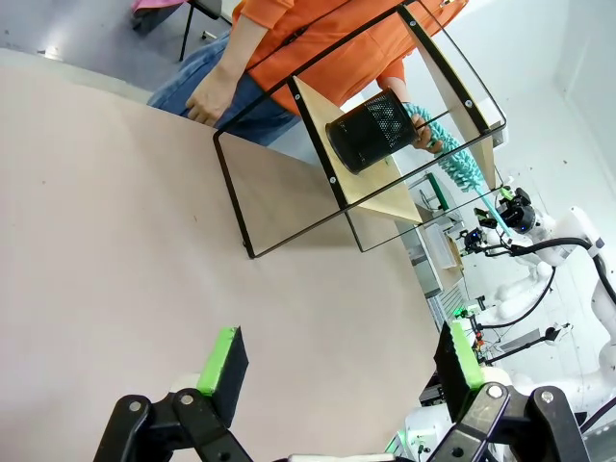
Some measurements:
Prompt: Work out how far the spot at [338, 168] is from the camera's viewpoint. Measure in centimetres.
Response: Estimated at 41.8 cm.

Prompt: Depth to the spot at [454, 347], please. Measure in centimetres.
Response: The depth is 11.9 cm.

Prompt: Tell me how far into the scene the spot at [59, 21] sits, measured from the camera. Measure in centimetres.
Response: The camera is 103.8 cm from the spot at [59, 21].

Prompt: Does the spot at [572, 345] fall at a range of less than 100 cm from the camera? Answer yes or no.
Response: No

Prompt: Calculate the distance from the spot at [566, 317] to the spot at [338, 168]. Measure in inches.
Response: My estimate is 168.7 in.

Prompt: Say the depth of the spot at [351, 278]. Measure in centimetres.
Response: Approximately 70.8 cm.

